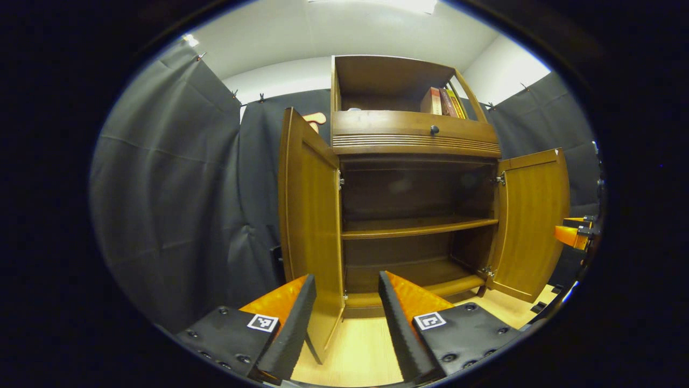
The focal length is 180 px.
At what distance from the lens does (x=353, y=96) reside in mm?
806

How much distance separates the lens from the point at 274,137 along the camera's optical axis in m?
0.99

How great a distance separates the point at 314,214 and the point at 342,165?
289 millimetres

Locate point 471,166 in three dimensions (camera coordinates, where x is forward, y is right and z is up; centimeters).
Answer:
(49.1, 47.5, 12.1)

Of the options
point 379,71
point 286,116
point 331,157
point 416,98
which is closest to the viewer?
point 286,116

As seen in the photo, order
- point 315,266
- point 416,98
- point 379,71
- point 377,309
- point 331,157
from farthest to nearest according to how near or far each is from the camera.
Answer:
point 416,98 > point 379,71 > point 377,309 > point 331,157 > point 315,266

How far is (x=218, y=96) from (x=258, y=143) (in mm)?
470

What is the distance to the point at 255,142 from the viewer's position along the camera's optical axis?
96.5 centimetres

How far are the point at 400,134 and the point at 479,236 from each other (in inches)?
21.54

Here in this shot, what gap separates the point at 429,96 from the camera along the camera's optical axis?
607 mm

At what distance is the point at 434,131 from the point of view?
40.3 centimetres

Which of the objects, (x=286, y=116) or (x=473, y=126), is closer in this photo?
(x=286, y=116)

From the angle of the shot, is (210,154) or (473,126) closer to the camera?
(473,126)

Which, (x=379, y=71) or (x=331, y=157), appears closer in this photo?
(x=331, y=157)

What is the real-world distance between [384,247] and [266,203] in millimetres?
735

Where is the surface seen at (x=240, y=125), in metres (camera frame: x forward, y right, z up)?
(0.946, -0.697, 0.553)

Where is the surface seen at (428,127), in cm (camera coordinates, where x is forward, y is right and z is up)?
(41.8, 25.2, 22.5)

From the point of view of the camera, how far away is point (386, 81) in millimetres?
693

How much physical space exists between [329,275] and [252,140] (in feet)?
3.41

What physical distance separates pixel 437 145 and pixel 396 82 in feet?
1.93

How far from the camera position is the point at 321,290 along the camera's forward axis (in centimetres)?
25.2

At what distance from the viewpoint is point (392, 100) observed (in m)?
0.80

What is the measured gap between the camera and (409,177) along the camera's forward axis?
739 mm
